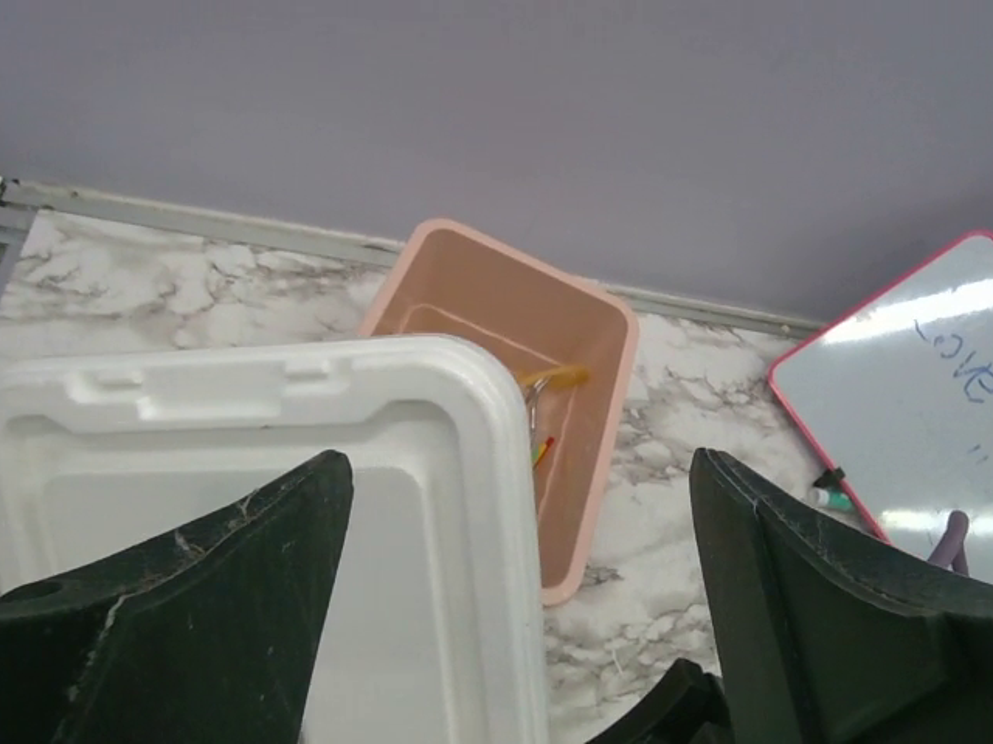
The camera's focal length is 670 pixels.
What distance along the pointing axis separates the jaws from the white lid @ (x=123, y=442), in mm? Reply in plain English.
59 mm from the fingertips.
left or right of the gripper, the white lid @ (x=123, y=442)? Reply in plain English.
That's left.
